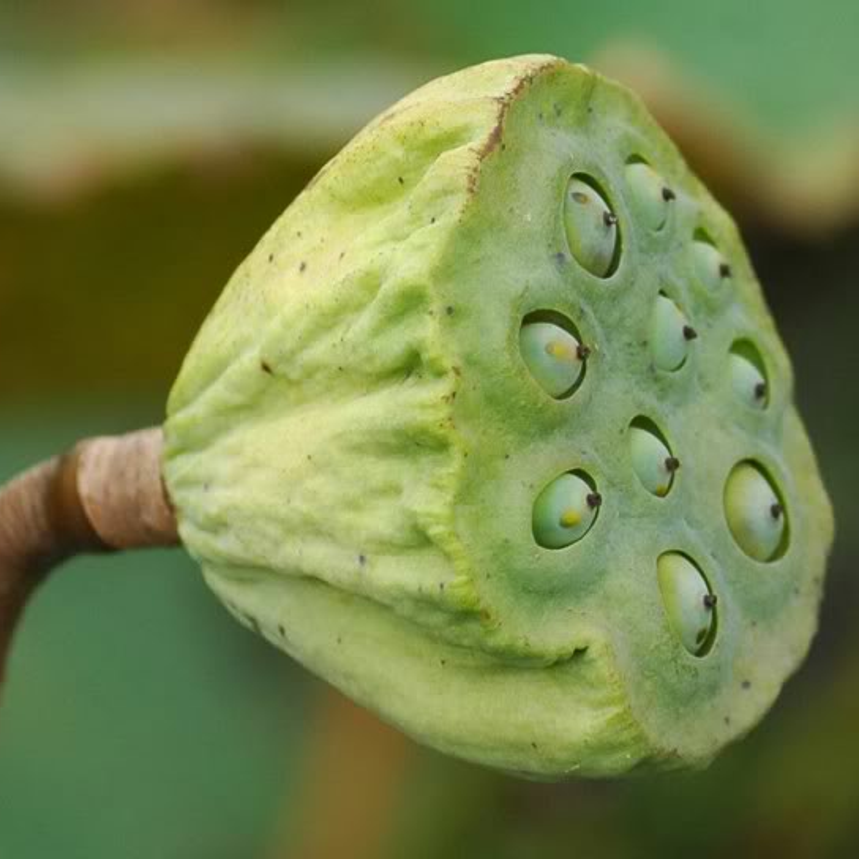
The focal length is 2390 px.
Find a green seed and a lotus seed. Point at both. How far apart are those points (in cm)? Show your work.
Green seed: pixel (687, 602), depth ~ 25.4 cm
Lotus seed: pixel (591, 228), depth ~ 25.4 cm
Difference in the image plane ~ 4.1 cm
Depth difference = 25.4 - 25.4 = 0.0 cm
Distance = sqrt(difference in the image plane**2 + depth difference**2) = sqrt(4.1**2 + 0.0**2) = 4.1 cm
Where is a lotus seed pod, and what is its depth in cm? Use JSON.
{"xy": [506, 442], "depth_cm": 24.3}
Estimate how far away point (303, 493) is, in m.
0.25
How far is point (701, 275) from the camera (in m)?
0.28
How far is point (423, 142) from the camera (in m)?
0.25
